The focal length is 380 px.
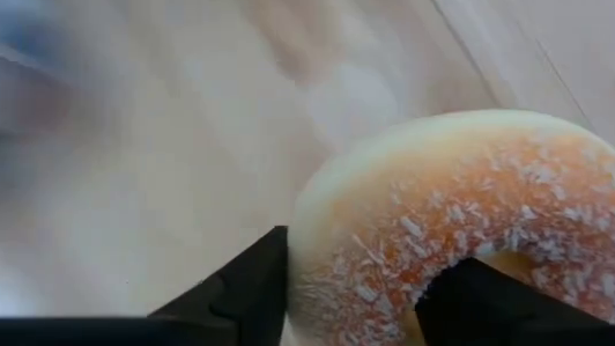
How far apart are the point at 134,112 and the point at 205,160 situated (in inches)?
1.58

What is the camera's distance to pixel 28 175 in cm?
18.0

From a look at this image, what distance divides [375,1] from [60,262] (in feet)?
0.635

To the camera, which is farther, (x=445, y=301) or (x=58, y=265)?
(x=58, y=265)

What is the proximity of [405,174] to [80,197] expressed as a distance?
6.45 inches

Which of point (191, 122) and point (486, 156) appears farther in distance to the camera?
point (191, 122)

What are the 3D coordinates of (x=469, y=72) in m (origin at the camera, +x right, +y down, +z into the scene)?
(0.075, -0.046, 0.172)

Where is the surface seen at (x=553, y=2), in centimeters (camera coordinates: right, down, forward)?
(11.2, -7.8, 16.9)

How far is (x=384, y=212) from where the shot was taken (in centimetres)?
7.8

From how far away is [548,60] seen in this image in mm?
170

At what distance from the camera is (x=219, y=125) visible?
0.176 m

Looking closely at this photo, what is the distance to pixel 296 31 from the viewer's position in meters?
0.174

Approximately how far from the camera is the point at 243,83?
17.5 centimetres

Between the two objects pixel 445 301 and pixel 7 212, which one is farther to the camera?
pixel 7 212

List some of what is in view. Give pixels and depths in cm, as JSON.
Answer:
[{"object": "doughnut", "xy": [475, 229], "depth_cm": 7.7}]

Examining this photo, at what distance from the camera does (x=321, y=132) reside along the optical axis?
175 mm

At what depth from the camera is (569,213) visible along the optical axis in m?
0.078

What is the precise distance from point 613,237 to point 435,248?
41 mm
